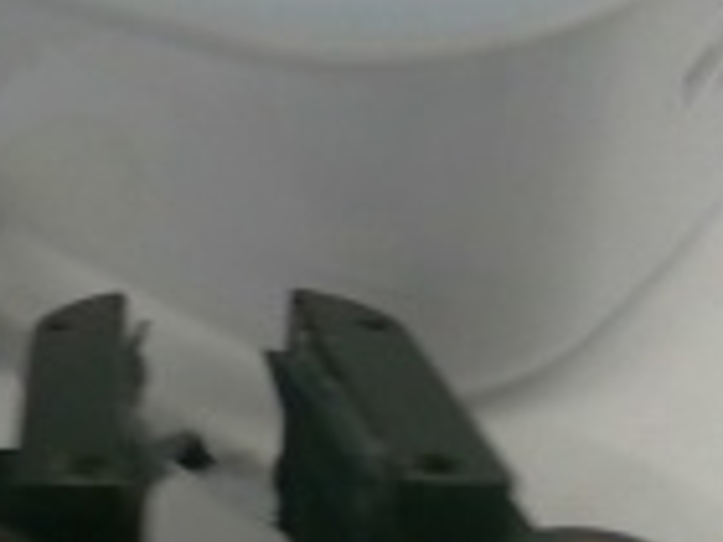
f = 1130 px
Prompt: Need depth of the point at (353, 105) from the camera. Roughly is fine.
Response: Approximately 4 in

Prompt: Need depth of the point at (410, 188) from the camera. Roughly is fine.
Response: Approximately 5 in

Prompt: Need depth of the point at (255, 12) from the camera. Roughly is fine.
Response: Approximately 4 in

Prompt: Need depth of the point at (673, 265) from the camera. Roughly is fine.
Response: Approximately 7 in

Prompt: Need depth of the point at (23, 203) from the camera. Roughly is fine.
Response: Approximately 7 in

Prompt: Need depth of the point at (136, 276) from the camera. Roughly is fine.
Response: Approximately 7 in

